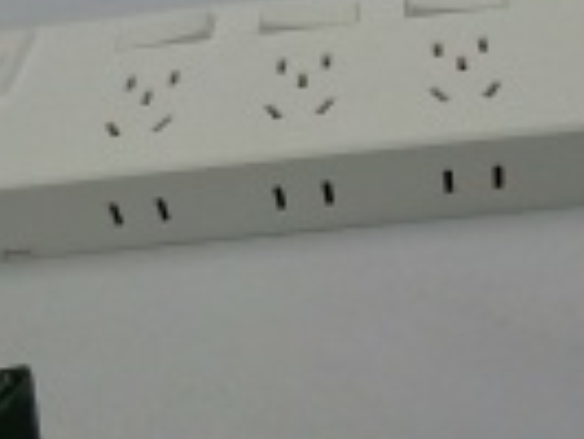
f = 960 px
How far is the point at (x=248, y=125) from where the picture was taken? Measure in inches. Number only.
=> 10.1
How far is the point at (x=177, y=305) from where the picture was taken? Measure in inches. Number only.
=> 9.6
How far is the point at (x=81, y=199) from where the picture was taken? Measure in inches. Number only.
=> 10.1
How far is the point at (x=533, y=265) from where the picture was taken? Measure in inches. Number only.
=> 9.1
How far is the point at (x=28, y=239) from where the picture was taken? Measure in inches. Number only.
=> 10.4
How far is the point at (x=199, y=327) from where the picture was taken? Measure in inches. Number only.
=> 9.3
